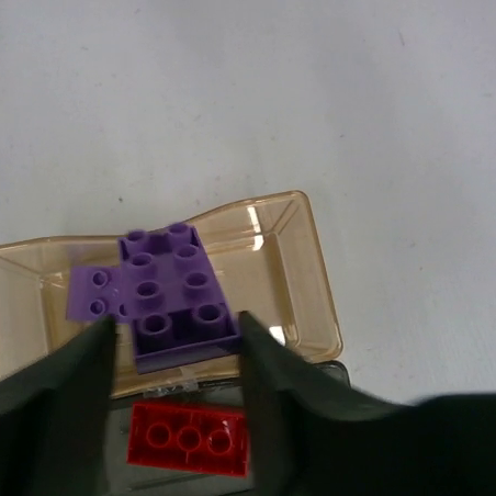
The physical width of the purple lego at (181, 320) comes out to 30 mm.
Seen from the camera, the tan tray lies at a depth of 266 mm.
